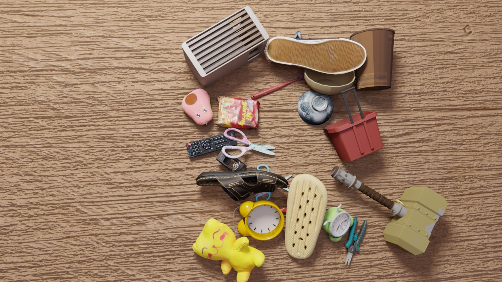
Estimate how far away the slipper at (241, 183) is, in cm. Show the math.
Opposite edges: (196, 184), (287, 181)
Physical size across the line of sight ≈ 26.1 cm
Size in pixels = √((287 − 196)² + (184 − 181)²) = 91 px
Focal length ≈ 360 px
Distance = focal length × physical size / size in pixels = 360 × 26.1 / 91 = 103.3 cm
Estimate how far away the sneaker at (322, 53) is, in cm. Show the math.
Opposite edges: (265, 54), (366, 56)
Physical size across the line of sight ≈ 31.0 cm
Size in pixels = √((366 − 265)² + (56 − 54)²) = 101 px
Distance = focal length × physical size / size in pixels = 360 × 31.0 / 101 = 110.5 cm
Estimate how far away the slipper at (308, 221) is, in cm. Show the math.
Opposite edges: (310, 174), (299, 259)
Physical size across the line of sight ≈ 25.1 cm
Size in pixels = √((310 − 299)² + (259 − 174)²) = 86 px
Distance = focal length × physical size / size in pixels = 360 × 25.1 / 86 = 105.1 cm
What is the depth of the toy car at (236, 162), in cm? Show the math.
Opposite edges: (218, 153), (244, 170)
Physical size across the line of sight ≈ 9.2 cm
Size in pixels = √((244 − 218)² + (170 − 153)²) = 31 px
Distance = focal length × physical size / size in pixels = 360 × 9.2 / 31 = 106.8 cm
